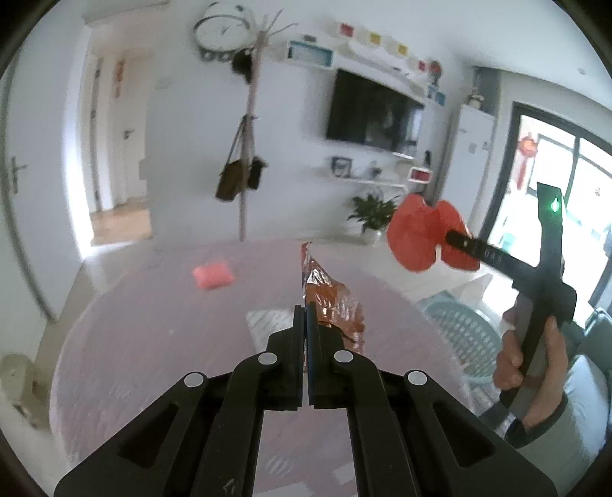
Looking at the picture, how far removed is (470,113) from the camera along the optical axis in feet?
5.756

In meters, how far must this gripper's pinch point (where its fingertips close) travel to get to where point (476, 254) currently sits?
0.163

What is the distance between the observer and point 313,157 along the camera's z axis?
1.794m

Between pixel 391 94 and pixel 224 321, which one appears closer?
pixel 224 321

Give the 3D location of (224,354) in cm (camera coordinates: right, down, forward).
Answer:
(-9.8, 12.2, 25.3)

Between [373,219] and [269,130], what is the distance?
3.866 ft

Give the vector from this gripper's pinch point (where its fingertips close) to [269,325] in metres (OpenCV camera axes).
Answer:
(-0.049, 0.063, 0.173)

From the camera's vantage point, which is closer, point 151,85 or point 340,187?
point 151,85

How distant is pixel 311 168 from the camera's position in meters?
1.837

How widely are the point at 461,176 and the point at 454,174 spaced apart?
84mm

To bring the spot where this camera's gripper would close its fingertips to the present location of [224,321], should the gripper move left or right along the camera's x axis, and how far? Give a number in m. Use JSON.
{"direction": "left", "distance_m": 0.110}

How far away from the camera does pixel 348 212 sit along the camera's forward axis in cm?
221.3

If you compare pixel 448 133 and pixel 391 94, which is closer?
pixel 391 94

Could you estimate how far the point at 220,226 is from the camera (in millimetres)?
1767

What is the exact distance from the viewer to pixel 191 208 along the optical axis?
1.604m

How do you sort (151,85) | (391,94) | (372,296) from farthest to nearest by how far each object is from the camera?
(391,94), (151,85), (372,296)

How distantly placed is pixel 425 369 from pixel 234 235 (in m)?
1.784

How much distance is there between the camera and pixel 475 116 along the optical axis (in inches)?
68.61

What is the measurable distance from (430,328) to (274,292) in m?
0.258

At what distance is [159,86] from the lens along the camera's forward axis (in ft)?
3.429

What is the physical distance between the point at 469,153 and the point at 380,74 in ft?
4.308

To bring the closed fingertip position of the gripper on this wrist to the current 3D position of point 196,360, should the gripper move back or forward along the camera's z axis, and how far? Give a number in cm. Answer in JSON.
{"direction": "forward", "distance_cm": 10.7}

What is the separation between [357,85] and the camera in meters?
1.523

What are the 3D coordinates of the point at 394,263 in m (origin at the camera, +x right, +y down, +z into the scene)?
(0.784, 0.094, 1.972)

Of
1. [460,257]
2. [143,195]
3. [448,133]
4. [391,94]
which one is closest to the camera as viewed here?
[460,257]

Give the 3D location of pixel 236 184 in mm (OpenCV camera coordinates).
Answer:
(-435, -427, 1385)

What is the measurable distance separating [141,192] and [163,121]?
5.848 feet
